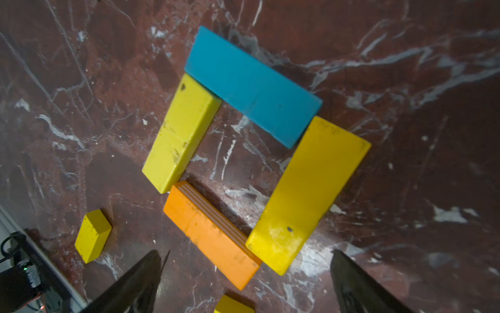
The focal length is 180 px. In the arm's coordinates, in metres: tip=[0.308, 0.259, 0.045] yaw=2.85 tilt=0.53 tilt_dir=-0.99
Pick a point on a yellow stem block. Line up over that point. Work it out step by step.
Yellow stem block: pixel (181, 132)
Going straight down, the gripper lands at: (259, 236)
Gap right in the picture: about -0.062 m
Gap up in the picture: about 0.062 m
Picture right, in the arm's axes = (cos(yaw), sin(yaw)) = (cos(2.85), sin(2.85)) = (-0.958, 0.287)
Picture up, in the arm's axes = (-sin(yaw), cos(yaw)) = (-0.287, -0.958)
Move = gap right * picture right + gap up * picture up = -0.062 * (-0.958, 0.287) + 0.062 * (-0.287, -0.958) = (0.042, -0.077) m
Goal = tip + move = (0.308, 0.259) + (0.042, -0.077) = (0.350, 0.182) m
Length of the move = sqrt(0.042^2 + (-0.077)^2) = 0.088 m
Lined up before the move (within 0.02 m)? 0.088 >= 0.02, so no
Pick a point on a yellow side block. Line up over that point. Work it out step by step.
Yellow side block: pixel (308, 192)
Going straight down, the gripper lands at: (259, 236)
Gap right in the picture: about 0.029 m
Gap up in the picture: about 0.032 m
Picture right, in the arm's axes = (cos(yaw), sin(yaw)) = (cos(2.85), sin(2.85)) = (-0.958, 0.287)
Picture up, in the arm's axes = (-sin(yaw), cos(yaw)) = (-0.287, -0.958)
Move = gap right * picture right + gap up * picture up = 0.029 * (-0.958, 0.287) + 0.032 * (-0.287, -0.958) = (-0.037, -0.022) m
Goal = tip + move = (0.308, 0.259) + (-0.037, -0.022) = (0.271, 0.237) m
Length of the move = sqrt((-0.037)^2 + (-0.022)^2) = 0.043 m
Lined up before the move (within 0.02 m)? 0.043 >= 0.02, so no
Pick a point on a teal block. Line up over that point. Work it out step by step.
Teal block: pixel (252, 88)
Going straight down, the gripper lands at: (259, 236)
Gap right in the picture: about -0.005 m
Gap up in the picture: about 0.087 m
Picture right, in the arm's axes = (cos(yaw), sin(yaw)) = (cos(2.85), sin(2.85)) = (-0.958, 0.287)
Picture up, in the arm's axes = (-sin(yaw), cos(yaw)) = (-0.287, -0.958)
Move = gap right * picture right + gap up * picture up = -0.005 * (-0.958, 0.287) + 0.087 * (-0.287, -0.958) = (-0.020, -0.085) m
Goal = tip + move = (0.308, 0.259) + (-0.020, -0.085) = (0.288, 0.174) m
Length of the move = sqrt((-0.020)^2 + (-0.085)^2) = 0.087 m
Lined up before the move (within 0.02 m)? 0.087 >= 0.02, so no
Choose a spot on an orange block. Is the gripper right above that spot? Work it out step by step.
Orange block: pixel (214, 236)
Going straight down, the gripper lands at: (259, 236)
Gap right in the picture: about -0.036 m
Gap up in the picture: about -0.010 m
Picture right, in the arm's axes = (cos(yaw), sin(yaw)) = (cos(2.85), sin(2.85)) = (-0.958, 0.287)
Picture up, in the arm's axes = (-sin(yaw), cos(yaw)) = (-0.287, -0.958)
Move = gap right * picture right + gap up * picture up = -0.036 * (-0.958, 0.287) + (-0.010) * (-0.287, -0.958) = (0.037, -0.001) m
Goal = tip + move = (0.308, 0.259) + (0.037, -0.001) = (0.345, 0.258) m
Length of the move = sqrt(0.037^2 + (-0.001)^2) = 0.037 m
Lined up (within 0.02 m)? 0.037 >= 0.02, so no
